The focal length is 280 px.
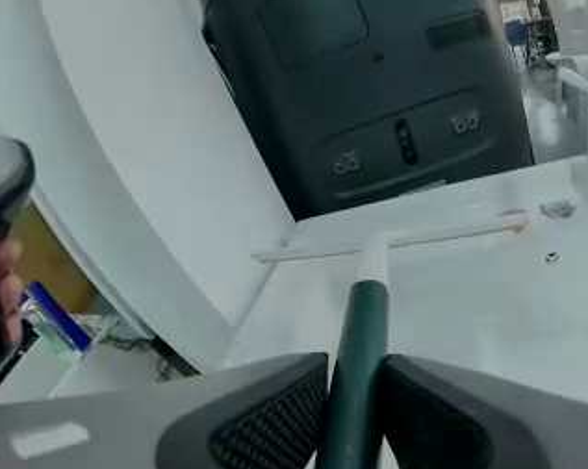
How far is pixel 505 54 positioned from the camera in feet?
1.13

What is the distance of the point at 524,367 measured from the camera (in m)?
0.15

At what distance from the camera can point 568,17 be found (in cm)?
43.6

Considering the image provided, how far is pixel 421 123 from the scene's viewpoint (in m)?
0.42

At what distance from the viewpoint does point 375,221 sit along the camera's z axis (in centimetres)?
37.1

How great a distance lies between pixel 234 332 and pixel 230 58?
44.7cm

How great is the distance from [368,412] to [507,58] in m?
0.58

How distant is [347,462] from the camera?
0.256ft

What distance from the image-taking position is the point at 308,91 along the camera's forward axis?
1.418ft

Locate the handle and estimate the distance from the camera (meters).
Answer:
(353, 397), 0.096 meters

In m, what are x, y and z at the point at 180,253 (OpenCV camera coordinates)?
(-0.124, 0.021, 0.308)

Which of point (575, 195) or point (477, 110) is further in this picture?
point (477, 110)

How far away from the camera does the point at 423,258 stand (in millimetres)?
289

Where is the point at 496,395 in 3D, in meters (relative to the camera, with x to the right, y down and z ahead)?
(0.054, 0.047, 0.060)

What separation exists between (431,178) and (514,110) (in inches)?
8.50

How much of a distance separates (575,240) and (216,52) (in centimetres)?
62.5

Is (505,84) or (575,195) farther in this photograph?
(505,84)

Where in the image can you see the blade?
(396, 240)

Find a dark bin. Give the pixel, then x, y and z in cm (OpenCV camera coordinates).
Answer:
(338, 28), at (5.6, -31.9, 36.8)

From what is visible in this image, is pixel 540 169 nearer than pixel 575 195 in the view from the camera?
No
